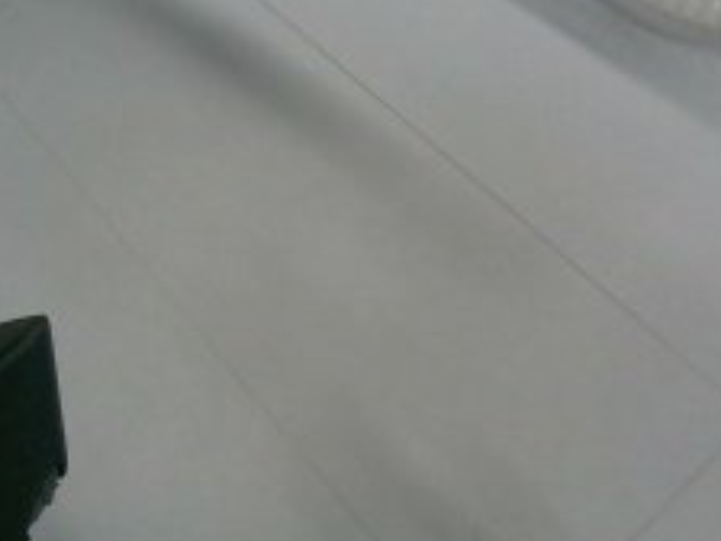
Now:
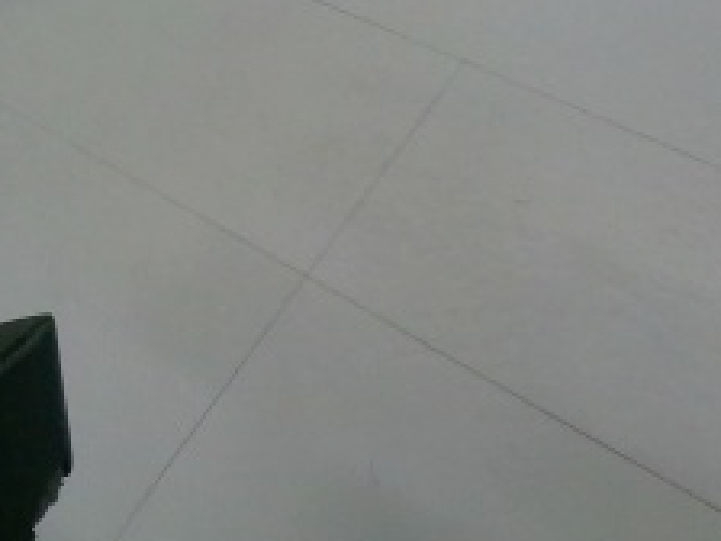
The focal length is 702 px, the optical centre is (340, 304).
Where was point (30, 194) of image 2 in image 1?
[168, 423]
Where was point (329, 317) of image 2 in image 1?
out of view
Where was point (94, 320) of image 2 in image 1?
out of view
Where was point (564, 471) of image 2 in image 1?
out of view
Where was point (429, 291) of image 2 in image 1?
out of view
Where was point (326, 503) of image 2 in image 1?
out of view
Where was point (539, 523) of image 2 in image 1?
out of view
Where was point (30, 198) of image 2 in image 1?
[167, 428]
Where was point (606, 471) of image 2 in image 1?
out of view
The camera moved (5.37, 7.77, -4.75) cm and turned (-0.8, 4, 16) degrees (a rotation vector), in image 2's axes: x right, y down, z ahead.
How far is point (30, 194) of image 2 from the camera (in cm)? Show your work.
Match in image 1: (168, 423)
Lens distortion: small
Corrected for the turn = (168, 423) rotated by (0.8, -4, -16) degrees = (155, 465)
Parallax in y = 465 - 194 = 271 px
Pixels from centre = 465 - 304 = 161 px
Depth = (focal length × move down - pixels from centre × move ahead) / parallax = (702 × 7.77 - 161 × (-4.75)) / 271 = (5454.54 - (-764.75)) / 271 = 6219.29 / 271 = 22.9 cm
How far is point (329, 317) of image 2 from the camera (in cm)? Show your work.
Match in image 1: out of view, so can't triangulate
Depth by eye ≈ 20.1 cm
